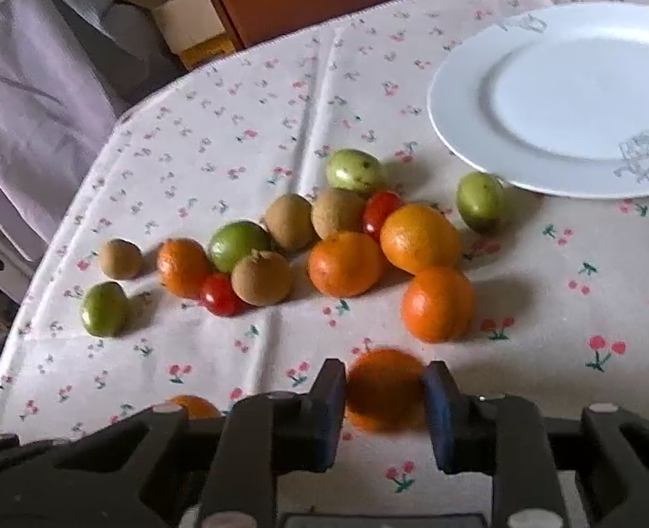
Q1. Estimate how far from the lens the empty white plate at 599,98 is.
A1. 25.7 cm

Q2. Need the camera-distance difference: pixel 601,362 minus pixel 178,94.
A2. -32.5 cm

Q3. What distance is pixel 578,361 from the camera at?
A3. 17.2 cm

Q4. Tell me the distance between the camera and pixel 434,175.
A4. 27.3 cm

